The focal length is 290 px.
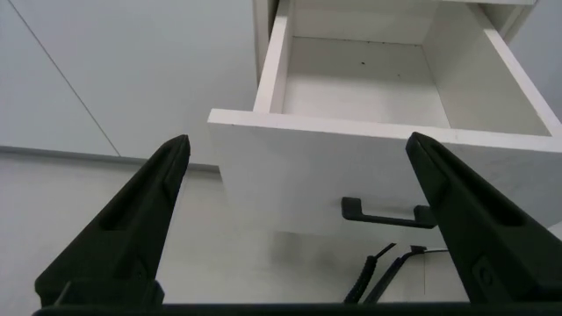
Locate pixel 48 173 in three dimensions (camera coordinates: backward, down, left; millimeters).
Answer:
(-803, 29, 666)

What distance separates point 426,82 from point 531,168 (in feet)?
1.02

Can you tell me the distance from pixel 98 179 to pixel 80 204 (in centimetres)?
8.0

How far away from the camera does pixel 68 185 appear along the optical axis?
0.78 meters

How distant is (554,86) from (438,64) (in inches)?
6.52

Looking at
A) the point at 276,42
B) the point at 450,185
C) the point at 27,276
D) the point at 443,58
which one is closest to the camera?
the point at 450,185

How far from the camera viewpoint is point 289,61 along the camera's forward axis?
506mm

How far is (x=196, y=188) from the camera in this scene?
76.1cm

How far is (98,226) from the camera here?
0.08 metres

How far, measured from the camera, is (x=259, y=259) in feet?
2.14

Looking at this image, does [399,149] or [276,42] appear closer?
[399,149]

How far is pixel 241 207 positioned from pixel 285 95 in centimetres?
22.9

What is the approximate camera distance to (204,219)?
710 mm

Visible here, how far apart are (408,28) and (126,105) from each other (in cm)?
58.2

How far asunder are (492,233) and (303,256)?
606mm

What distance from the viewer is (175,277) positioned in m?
0.63

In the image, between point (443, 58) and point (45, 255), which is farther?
point (45, 255)

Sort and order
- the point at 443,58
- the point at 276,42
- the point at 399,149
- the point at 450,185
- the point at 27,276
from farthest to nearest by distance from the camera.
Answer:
the point at 27,276
the point at 443,58
the point at 276,42
the point at 399,149
the point at 450,185

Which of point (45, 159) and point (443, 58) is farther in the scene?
point (45, 159)

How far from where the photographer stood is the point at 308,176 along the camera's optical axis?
0.29m

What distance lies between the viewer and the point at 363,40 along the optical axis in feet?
1.91

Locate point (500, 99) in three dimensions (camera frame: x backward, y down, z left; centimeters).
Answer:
(-34.6, -7.8, -26.8)

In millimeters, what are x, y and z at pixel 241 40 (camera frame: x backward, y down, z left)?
(-438, -189, 62)
